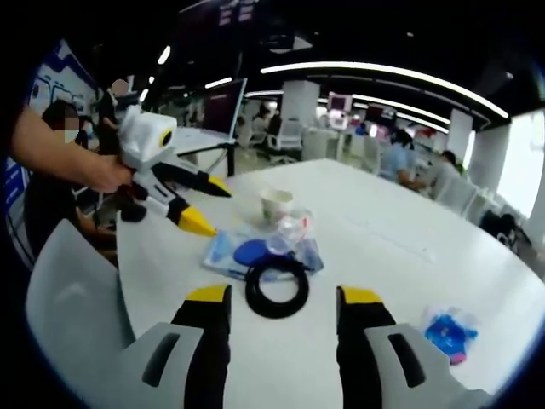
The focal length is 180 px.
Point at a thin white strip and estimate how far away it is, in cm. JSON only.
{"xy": [322, 64], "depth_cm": 330.6}
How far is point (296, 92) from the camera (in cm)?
485.4
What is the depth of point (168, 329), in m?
0.052
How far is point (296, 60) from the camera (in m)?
3.584
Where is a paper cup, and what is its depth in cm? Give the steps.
Location: (283, 204)
Opposite edges: (262, 206), (292, 206)
Span in the image = 292 - 262 = 30 px
Physical span: about 6.4 cm
Distance from the camera = focal length * physical span / span in the image = 180 * 6.4 / 30 = 38.4 cm
